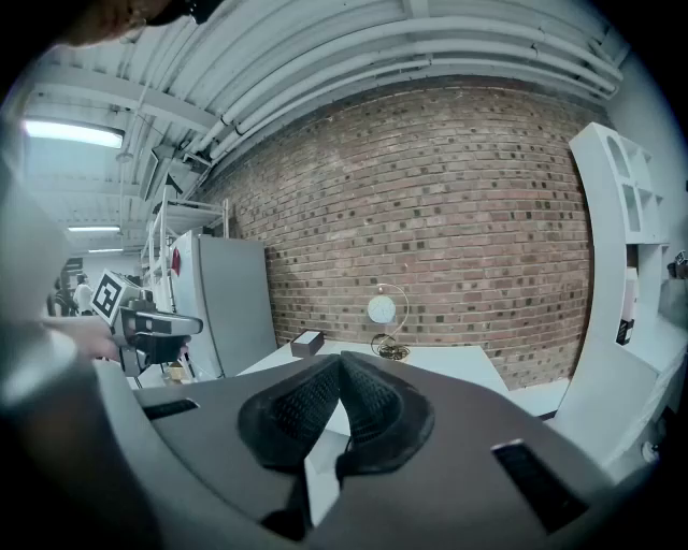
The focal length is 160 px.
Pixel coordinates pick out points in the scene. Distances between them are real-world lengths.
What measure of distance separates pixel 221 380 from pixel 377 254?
2.969 ft

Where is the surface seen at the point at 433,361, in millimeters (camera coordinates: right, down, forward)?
(452, 448, 690)

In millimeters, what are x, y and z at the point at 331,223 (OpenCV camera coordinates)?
(-74, -306, 1004)

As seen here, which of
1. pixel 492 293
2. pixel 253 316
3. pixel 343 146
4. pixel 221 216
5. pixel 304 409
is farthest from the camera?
pixel 221 216

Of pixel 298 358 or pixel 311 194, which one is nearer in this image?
pixel 298 358

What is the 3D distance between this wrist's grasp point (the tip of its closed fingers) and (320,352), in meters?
0.926

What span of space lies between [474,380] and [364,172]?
3.937 ft

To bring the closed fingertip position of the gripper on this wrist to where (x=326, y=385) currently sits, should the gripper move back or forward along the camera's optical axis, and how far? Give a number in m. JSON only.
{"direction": "back", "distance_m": 0.023}

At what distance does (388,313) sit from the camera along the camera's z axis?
714 mm

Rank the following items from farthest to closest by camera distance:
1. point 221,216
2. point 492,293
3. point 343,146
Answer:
point 221,216
point 343,146
point 492,293

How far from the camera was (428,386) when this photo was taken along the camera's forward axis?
0.056 metres

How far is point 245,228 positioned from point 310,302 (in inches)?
36.49

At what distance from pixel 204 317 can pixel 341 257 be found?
86.6 centimetres

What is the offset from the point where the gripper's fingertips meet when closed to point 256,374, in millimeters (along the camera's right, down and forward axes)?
(-36, -2, -39)

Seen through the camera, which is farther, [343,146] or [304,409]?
[343,146]

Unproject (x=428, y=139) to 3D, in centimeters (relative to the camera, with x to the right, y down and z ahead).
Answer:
(49.5, -77.5, 72.3)

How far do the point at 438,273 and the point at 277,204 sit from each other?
3.942 feet

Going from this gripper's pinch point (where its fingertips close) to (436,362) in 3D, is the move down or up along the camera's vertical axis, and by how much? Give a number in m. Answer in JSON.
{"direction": "down", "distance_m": 0.395}

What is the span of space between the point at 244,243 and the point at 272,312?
60.4 cm

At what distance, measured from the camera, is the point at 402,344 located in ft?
2.921

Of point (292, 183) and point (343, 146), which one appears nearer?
point (343, 146)

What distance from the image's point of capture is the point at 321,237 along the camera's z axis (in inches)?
40.89

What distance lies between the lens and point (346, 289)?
1.003m

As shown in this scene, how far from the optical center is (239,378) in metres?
0.060

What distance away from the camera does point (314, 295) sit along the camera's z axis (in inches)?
43.25

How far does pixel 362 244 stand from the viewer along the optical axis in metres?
0.939

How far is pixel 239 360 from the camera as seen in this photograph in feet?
2.877
